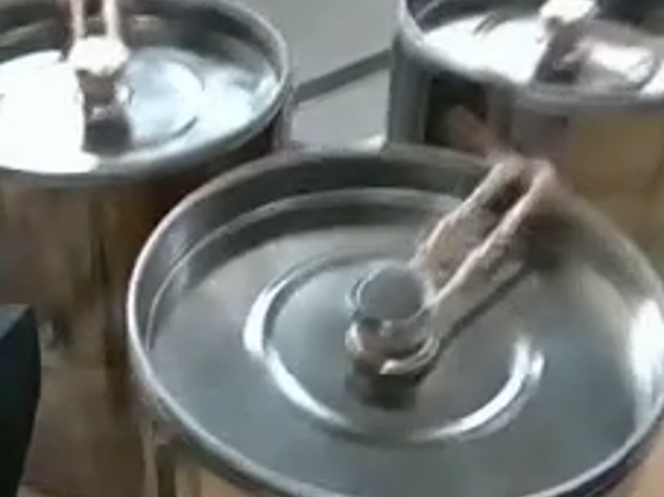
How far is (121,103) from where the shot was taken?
0.183 meters

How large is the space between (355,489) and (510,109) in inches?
3.84

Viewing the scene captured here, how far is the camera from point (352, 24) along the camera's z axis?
92.26 inches

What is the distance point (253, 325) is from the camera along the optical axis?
0.133 m

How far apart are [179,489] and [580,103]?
11.0 centimetres

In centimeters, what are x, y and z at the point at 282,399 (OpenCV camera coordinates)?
(-0.7, 2.0, 12.5)

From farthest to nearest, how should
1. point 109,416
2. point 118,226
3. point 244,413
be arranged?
point 109,416 > point 118,226 > point 244,413

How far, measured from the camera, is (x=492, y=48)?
0.209 meters

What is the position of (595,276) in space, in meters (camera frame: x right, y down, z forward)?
(0.038, 0.004, 0.139)

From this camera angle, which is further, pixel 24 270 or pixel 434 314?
pixel 24 270

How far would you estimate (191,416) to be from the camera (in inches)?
4.80

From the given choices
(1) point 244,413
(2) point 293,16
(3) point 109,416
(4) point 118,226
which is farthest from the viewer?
(2) point 293,16

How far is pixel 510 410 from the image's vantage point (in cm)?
12.4

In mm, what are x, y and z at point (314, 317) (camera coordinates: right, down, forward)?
(-3, 10, 135)

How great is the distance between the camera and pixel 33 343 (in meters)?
0.107

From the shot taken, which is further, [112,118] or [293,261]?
[112,118]

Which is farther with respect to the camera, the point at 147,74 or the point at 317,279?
the point at 147,74

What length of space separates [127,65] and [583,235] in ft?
0.318

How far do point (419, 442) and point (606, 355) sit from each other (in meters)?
0.029

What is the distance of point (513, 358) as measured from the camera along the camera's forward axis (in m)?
0.130

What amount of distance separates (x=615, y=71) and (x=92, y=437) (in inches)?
5.25

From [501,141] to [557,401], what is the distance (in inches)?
3.13

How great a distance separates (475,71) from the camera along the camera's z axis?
0.619 ft
